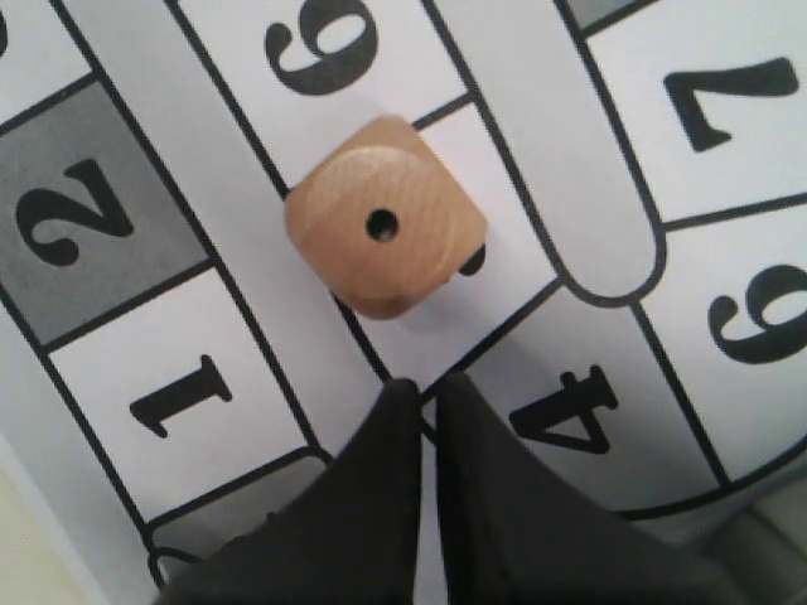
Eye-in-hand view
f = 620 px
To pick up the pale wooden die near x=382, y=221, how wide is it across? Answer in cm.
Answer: 2.9
